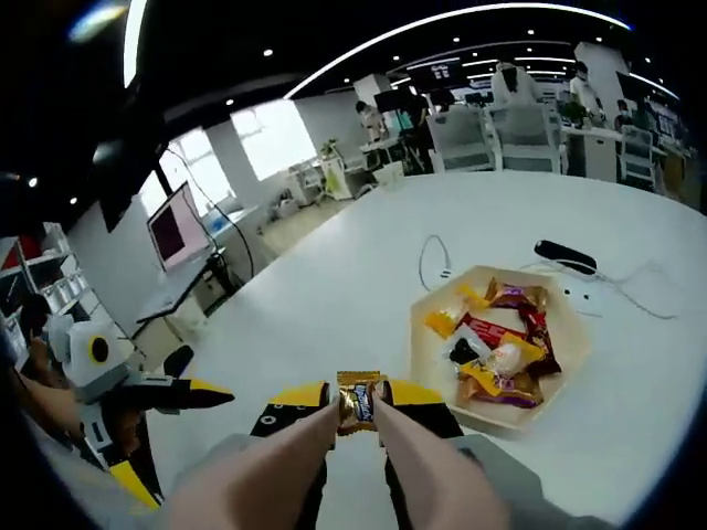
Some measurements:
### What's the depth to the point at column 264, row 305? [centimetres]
Around 47.3 cm.

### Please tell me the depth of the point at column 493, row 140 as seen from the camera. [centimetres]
125.0 cm or so.

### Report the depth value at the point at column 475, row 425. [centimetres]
Estimated at 16.3 cm.

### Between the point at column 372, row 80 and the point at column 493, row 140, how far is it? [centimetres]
Close to 493.2 cm.

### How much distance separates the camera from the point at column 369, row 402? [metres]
About 0.106 m.

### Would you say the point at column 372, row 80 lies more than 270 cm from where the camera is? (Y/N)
Y.

